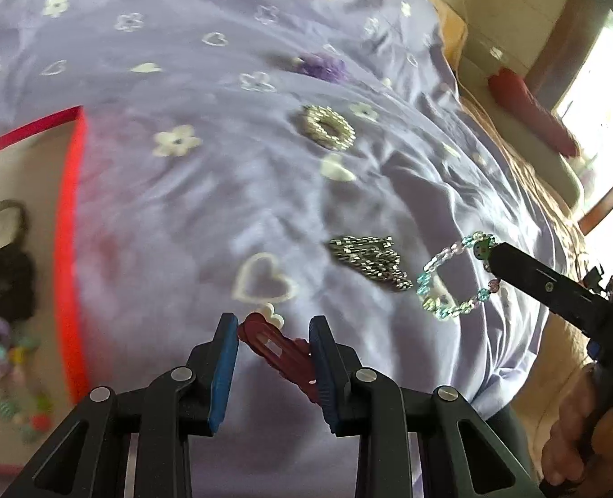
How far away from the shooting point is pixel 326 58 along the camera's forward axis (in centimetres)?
34.3

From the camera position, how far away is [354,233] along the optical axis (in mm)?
216

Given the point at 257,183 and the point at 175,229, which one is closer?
the point at 175,229

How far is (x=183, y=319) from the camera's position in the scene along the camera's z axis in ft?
0.456

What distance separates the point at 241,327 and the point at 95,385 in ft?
0.289

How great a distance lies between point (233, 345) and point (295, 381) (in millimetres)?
33

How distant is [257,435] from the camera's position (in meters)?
0.114

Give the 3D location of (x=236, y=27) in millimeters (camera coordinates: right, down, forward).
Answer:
(-103, -373, 346)

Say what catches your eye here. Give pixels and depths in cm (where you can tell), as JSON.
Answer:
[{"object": "silver chain bracelet", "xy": [369, 255]}, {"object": "pearl ring bracelet", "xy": [328, 127]}, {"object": "purple scrunchie", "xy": [322, 66], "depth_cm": 33.8}, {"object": "dark red hair clip", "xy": [274, 348], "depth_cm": 11.8}, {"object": "red-rimmed tray", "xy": [69, 244], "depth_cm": 12.6}]

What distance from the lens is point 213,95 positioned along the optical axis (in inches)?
9.85

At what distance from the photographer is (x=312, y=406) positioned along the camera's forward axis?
12.8 centimetres

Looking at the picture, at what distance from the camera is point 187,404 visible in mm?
66

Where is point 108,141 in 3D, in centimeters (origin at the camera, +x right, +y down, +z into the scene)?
(-17.3, -9.9, 18.8)

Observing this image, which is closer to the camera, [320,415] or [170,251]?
[320,415]

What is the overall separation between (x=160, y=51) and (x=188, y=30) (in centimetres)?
8.0

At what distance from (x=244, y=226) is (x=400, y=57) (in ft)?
2.022

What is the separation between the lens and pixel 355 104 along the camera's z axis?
1.112 ft

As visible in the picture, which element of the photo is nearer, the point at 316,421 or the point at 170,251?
the point at 316,421
